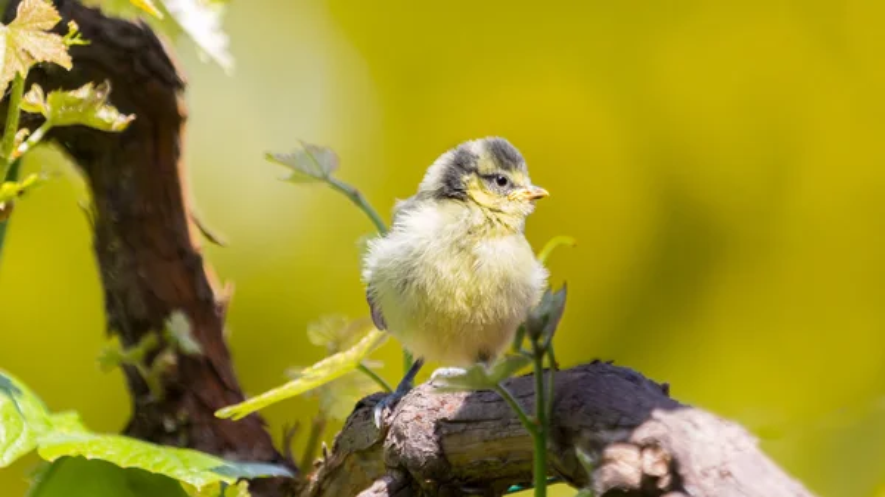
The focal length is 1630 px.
Operator: Say which is more distant from the camera: the spot at pixel (x=592, y=426) or the young leaf located at (x=310, y=376). Answer in a sentence.
Robot: The young leaf located at (x=310, y=376) is the more distant one.
Operator: If you measured straight from the young leaf located at (x=310, y=376) to the green leaf located at (x=152, y=457) with a ruler, what would you get? Tell me briefly.
Robot: Close to 5.0 cm.
Operator: What's the range from the camera to the green leaf located at (x=152, y=457)? Tell me briefly.
Robot: 42.0 cm or so.
Operator: Is the bird less than 30 cm from the camera?
Robot: No.
Operator: Depth estimate for the spot at pixel (x=494, y=301), please. Answer in a sentence.
Robot: Its depth is about 44.4 cm.
Operator: the depth at the spot at pixel (x=115, y=36)? Tell me briefly.
Robot: Close to 50.7 cm.
Operator: Distance of the spot at pixel (x=453, y=406) from the lens? Tell me briefly.
Robot: Close to 39.5 cm.
Operator: Taking depth into account, what's the distance between the bird located at (x=456, y=260) and the spot at pixel (x=494, y=301)? Tell me briefly.
Robot: Close to 1.7 cm.
